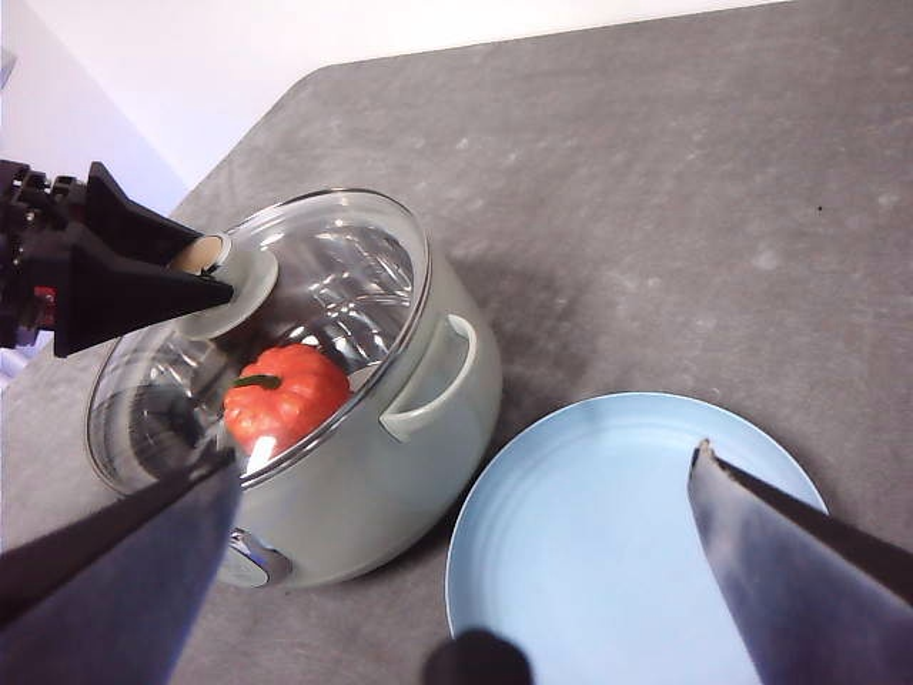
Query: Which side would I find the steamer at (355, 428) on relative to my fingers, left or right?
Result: left
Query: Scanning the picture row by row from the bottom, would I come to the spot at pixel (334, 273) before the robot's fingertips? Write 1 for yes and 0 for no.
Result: 0
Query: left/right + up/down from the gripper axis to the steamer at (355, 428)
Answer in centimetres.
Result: left: 5.5 centimetres, down: 8.4 centimetres
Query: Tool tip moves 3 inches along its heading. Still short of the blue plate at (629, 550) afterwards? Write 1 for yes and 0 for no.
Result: 1
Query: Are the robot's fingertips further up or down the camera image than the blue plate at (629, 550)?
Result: up
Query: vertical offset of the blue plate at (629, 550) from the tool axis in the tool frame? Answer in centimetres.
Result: down: 16.1 centimetres
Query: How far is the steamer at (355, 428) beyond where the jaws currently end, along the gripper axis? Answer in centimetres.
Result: 16.7 centimetres
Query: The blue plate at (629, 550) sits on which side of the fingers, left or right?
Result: right
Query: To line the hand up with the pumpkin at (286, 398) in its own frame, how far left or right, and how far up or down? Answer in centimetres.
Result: left: 11.0 centimetres, down: 10.3 centimetres
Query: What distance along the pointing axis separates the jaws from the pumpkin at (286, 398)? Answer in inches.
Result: 9.4 inches
